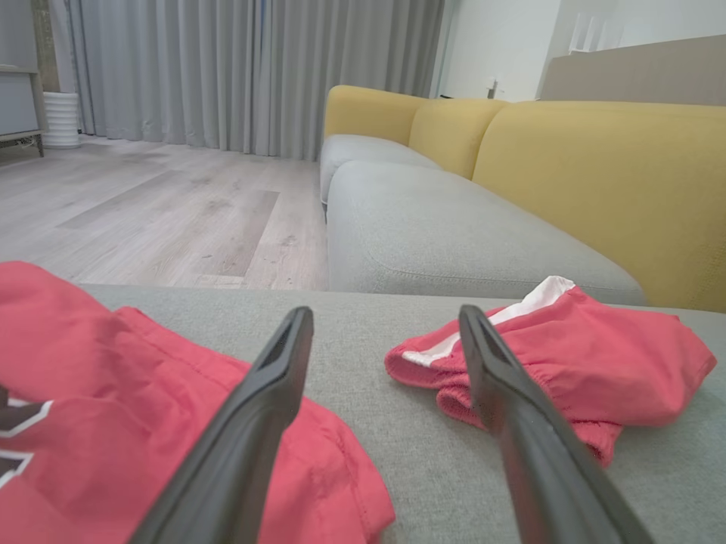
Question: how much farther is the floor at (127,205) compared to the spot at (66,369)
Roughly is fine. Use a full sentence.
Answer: Taking the spot at (66,369) as the reference, the floor at (127,205) is farther away by 152 cm.

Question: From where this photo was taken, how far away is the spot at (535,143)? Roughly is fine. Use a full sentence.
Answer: The z-distance from the camera to the spot at (535,143) is 117 cm.

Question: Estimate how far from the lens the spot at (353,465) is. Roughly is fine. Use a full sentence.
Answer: The spot at (353,465) appears at a camera distance of 17 cm.

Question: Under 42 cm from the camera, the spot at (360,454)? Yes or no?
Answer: yes

